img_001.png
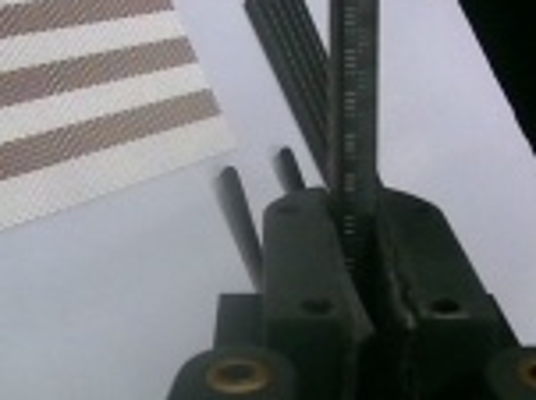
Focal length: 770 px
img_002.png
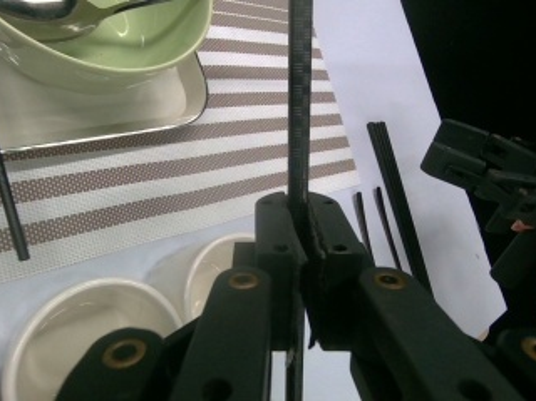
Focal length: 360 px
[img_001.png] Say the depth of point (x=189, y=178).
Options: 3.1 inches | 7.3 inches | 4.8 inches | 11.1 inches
11.1 inches
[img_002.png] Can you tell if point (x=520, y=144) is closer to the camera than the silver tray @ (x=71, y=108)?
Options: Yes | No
No
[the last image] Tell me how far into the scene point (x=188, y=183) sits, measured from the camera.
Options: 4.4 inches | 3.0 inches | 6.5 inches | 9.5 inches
9.5 inches
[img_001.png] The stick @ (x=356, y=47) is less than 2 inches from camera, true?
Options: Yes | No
No
